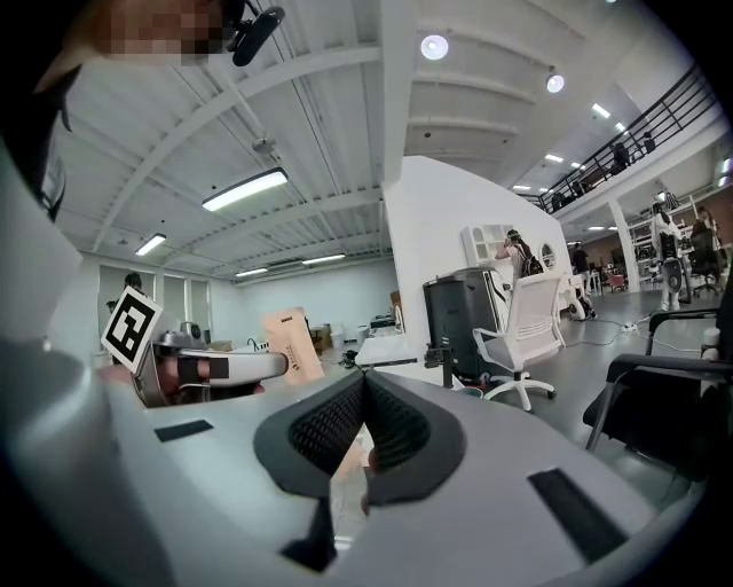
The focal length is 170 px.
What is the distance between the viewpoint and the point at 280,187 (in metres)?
2.073

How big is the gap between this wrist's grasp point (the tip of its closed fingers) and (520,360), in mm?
1128

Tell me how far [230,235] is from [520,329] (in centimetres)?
412.5

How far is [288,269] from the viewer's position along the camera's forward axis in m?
5.260

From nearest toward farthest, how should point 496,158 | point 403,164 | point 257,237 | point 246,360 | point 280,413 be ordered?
point 280,413
point 246,360
point 403,164
point 257,237
point 496,158

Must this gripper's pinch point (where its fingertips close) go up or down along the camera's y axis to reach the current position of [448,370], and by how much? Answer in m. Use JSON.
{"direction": "down", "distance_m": 0.294}

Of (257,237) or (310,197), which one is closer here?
(310,197)

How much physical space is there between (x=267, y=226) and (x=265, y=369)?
320.8 centimetres

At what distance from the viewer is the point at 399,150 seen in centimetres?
149.7

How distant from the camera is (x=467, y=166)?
5.368 metres

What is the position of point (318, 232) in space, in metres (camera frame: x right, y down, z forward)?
(-1.104, -1.290, 3.801)

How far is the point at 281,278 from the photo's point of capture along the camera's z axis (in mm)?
5370

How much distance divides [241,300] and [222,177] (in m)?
5.001

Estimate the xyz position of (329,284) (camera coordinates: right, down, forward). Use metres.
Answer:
(-1.176, -0.112, 5.312)

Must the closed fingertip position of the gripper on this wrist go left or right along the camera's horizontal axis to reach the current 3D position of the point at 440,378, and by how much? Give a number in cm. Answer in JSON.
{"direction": "right", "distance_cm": 36.5}

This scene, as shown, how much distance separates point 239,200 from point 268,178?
1.068 meters

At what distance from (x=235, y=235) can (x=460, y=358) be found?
12.669 feet

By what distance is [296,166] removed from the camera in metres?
1.766

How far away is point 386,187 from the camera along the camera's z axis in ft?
6.574

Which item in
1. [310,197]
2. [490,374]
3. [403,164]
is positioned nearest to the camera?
[490,374]

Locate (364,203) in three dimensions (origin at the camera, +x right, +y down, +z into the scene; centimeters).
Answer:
(-3.8, -132.6, 255.5)

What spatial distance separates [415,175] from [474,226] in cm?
143.6

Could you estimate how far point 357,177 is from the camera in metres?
2.192

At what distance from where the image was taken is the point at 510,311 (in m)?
0.821

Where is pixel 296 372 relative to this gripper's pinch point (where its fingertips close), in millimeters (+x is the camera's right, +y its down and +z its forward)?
(-68, 35, 60)

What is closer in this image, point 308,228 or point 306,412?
point 306,412

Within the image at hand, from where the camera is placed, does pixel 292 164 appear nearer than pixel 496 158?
Yes
